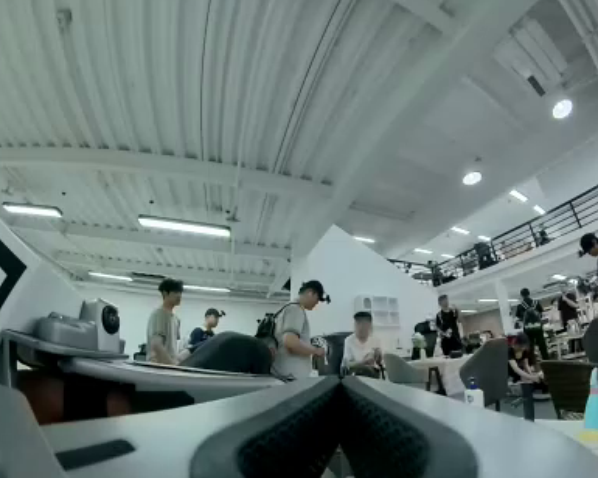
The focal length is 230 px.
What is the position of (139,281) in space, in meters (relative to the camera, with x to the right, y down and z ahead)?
(-3.894, 0.931, 5.253)

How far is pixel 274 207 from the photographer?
123.29 inches

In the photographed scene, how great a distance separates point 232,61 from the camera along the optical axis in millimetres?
1456

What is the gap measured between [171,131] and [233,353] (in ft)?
6.340

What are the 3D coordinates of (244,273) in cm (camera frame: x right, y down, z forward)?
(-123.1, 76.8, 527.1)

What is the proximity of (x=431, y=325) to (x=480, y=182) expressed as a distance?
489.4cm

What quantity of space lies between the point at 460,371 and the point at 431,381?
0.669 meters

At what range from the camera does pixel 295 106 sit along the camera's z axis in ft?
5.849

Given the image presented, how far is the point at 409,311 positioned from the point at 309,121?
14.411 ft

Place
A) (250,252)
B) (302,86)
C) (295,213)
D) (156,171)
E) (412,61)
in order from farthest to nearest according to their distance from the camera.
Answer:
1. (250,252)
2. (295,213)
3. (156,171)
4. (302,86)
5. (412,61)

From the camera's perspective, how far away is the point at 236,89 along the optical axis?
1.653 meters

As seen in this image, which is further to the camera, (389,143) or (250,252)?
(250,252)

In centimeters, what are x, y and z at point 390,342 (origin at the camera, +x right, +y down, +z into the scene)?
(170.5, 196.9, 394.1)

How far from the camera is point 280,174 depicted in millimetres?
2466

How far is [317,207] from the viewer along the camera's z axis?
294.2cm

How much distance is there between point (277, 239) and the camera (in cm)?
397.0

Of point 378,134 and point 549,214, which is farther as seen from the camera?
point 549,214

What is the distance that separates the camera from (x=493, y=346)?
960 millimetres

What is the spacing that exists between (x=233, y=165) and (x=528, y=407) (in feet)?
8.960

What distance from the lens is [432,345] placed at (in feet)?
8.204

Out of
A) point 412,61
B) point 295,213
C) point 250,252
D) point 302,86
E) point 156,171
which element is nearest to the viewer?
point 412,61

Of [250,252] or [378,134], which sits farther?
[250,252]

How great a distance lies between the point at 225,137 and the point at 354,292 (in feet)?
11.101
